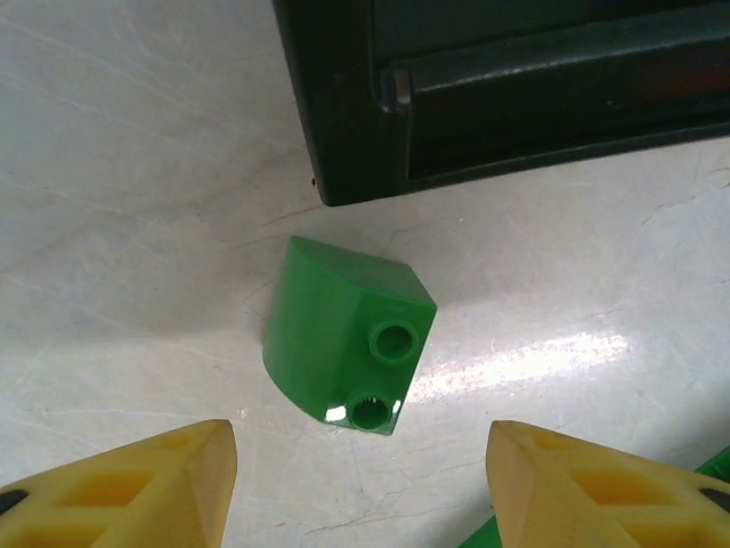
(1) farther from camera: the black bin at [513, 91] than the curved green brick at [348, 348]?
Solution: No
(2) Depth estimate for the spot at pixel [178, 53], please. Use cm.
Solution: Roughly 9.6 cm from the viewpoint.
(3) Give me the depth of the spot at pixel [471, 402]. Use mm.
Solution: The depth is 129 mm.
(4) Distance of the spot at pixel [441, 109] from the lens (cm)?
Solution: The camera is 6.3 cm from the spot at pixel [441, 109].
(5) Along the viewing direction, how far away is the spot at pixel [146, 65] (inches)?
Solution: 3.8 in, roughly.
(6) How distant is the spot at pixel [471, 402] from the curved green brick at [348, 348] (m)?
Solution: Around 0.060 m.
